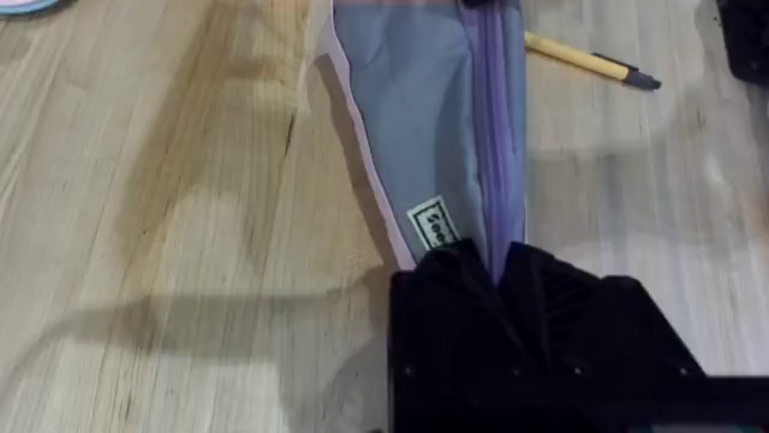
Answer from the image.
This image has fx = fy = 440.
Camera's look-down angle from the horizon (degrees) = 68
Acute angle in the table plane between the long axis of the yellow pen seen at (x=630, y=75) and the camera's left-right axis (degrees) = 11
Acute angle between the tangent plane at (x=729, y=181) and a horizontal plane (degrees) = 0
